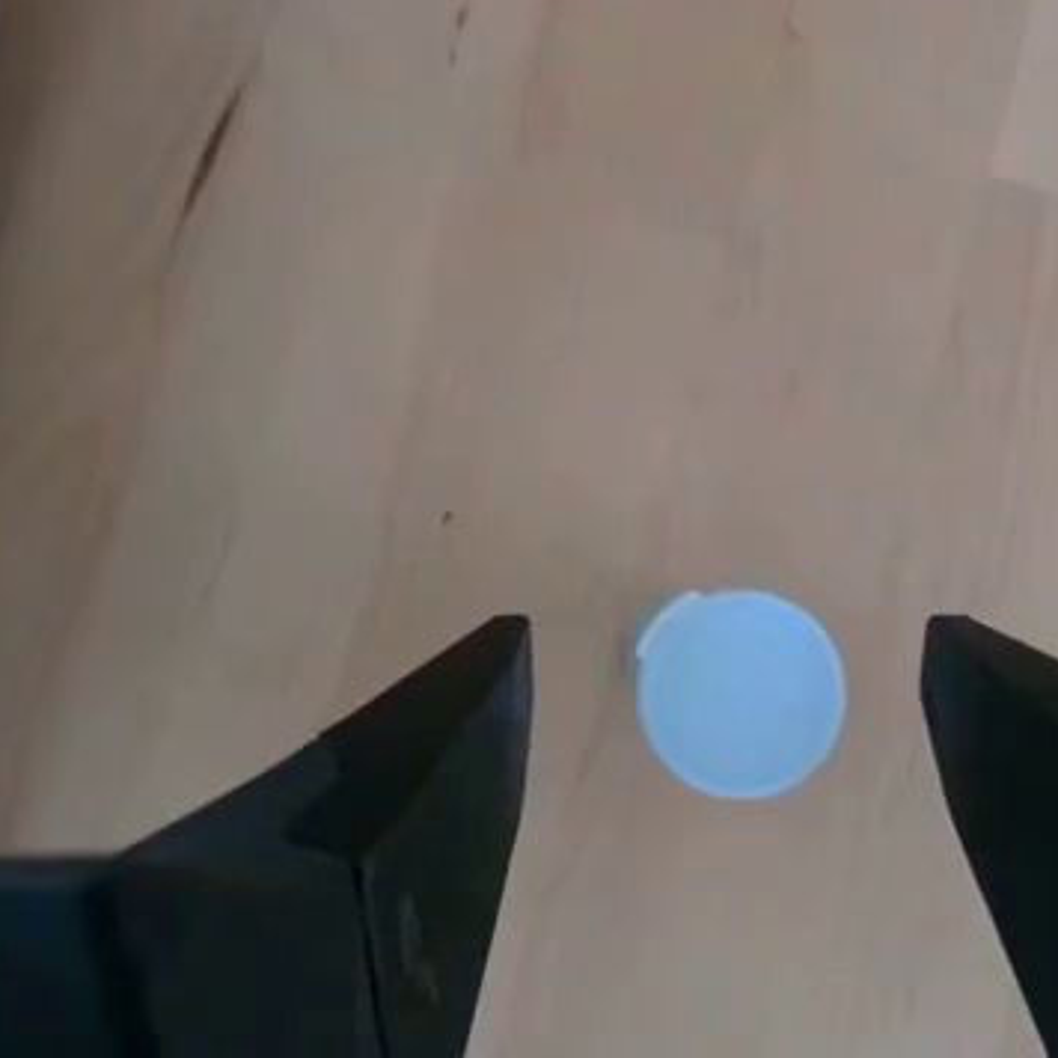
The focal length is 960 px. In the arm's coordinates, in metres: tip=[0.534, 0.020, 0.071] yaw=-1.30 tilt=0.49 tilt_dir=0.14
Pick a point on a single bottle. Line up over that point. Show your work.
Single bottle: at (741, 693)
Spot straight below the gripper: (712, 677)
Error right in the picture ≈ 0.004 m
Error up in the picture ≈ -0.002 m
Picture right, in the arm's axes = (cos(yaw), sin(yaw)) = (cos(-1.30), sin(-1.30)) = (0.267, -0.964)
Picture up, in the arm's axes = (-sin(yaw), cos(yaw)) = (0.964, 0.267)
Move = error right · picture right + error up · picture up = 0.004 · (0.267, -0.964) + (-0.002) · (0.964, 0.267) = (-0.001, -0.004) m
Target = tip + move = (0.534, 0.020) + (-0.001, -0.004) = (0.533, 0.016) m
Length of the move = √((-0.001)² + (-0.004)²) = 0.004 m
Lined up already (within 0.02 m)? 0.004 < 0.02, so yes
